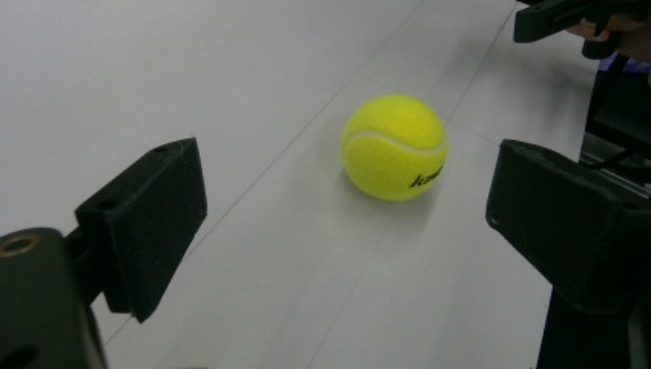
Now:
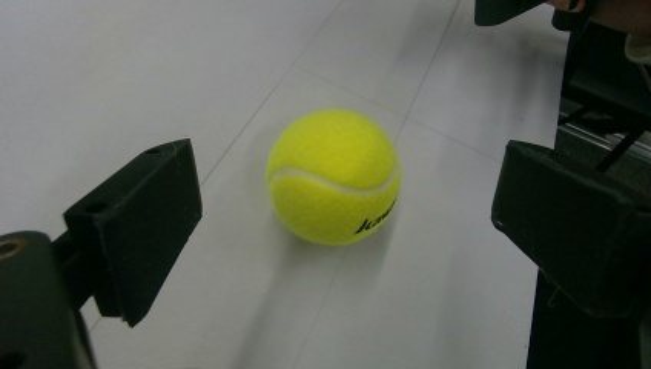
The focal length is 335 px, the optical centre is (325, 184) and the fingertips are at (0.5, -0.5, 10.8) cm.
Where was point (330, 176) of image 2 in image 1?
[396, 136]
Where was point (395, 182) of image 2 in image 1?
[443, 151]
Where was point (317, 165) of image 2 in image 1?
[387, 127]
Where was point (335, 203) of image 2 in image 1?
[398, 157]
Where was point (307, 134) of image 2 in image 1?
[380, 107]
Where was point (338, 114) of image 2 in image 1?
[403, 96]
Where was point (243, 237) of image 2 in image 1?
[315, 192]
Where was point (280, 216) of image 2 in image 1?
[351, 170]
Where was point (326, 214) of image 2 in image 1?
[390, 165]
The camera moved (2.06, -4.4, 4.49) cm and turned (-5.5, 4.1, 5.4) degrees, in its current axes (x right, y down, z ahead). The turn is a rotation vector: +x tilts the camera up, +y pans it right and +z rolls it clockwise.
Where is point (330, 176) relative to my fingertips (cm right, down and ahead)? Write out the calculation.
In image 1: (396, 136)
Lens distortion: small
Corrected for the turn = (396, 136) rotated by (5.5, -4.1, -5.4) degrees = (366, 98)
Parallax in y = 98 - 176 = -78 px
Pixels from centre = 98 - 184 = -86 px
Depth = (focal length * move down - pixels from centre * move ahead) / parallax = (335 * (-4.4) - (-86) * 4.49) / (-78) = (-1474 - (-386.14)) / (-78) = -1087.86 / (-78) = 13.9 cm
Right of the camera = (x - centre x) * depth / focal length = (330 - 325) * 13.9 / 335 = 0.2 cm
Down from the camera = (y - centre y) * depth / focal length = (176 - 184) * 13.9 / 335 = -0.3 cm
From the fingertips = (right, down, depth) - fingertips = (0.2, -0.3, 13.9) - (0.5, -0.5, 10.8) = (-0.3, 0.2, 3.1) cm
Is that point where the fingertips would close? no
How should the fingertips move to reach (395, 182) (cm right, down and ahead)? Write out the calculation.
In image 1: (443, 151)
Lens distortion: small
Corrected for the turn = (443, 151) rotated by (5.5, -4.1, -5.4) degrees = (413, 109)
Parallax in y = 109 - 182 = -73 px
Pixels from centre = 109 - 184 = -75 px
Depth = (focal length * move down - pixels from centre * move ahead) / parallax = (335 * (-4.4) - (-75) * 4.49) / (-73) = (-1474 - (-336.75)) / (-73) = -1137.25 / (-73) = 15.6 cm
Right of the camera = (x - centre x) * depth / focal length = (395 - 325) * 15.6 / 335 = 3.3 cm
Down from the camera = (y - centre y) * depth / focal length = (182 - 184) * 15.6 / 335 = -0.1 cm
From the fingertips = (right, down, depth) - fingertips = (3.3, -0.1, 15.6) - (0.5, -0.5, 10.8) = (2.8, 0.4, 4.8) cm
Is that point where the fingertips would close? no
